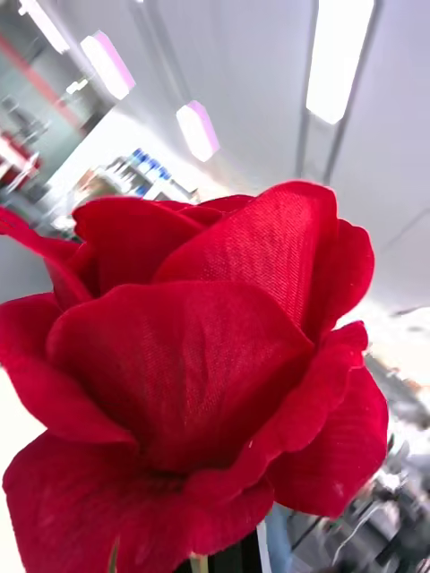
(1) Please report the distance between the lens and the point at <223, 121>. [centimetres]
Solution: Roughly 410 cm from the viewpoint.
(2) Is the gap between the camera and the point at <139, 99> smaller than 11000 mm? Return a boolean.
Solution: True
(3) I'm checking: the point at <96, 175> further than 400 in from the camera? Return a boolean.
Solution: False
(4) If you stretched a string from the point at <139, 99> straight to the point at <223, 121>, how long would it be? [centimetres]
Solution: About 189 cm apart.
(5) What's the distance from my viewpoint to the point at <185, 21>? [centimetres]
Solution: 308 cm or so.
